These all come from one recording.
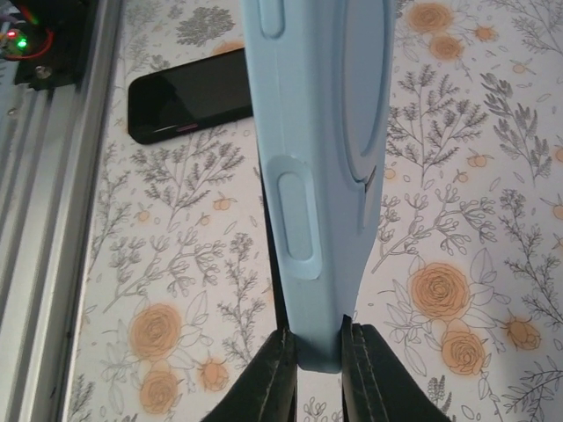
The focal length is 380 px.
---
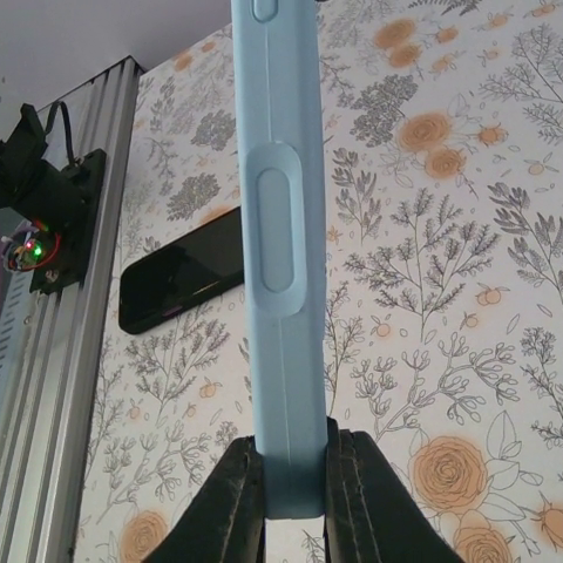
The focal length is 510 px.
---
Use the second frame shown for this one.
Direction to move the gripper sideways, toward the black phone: left.
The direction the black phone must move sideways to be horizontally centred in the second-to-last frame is right.
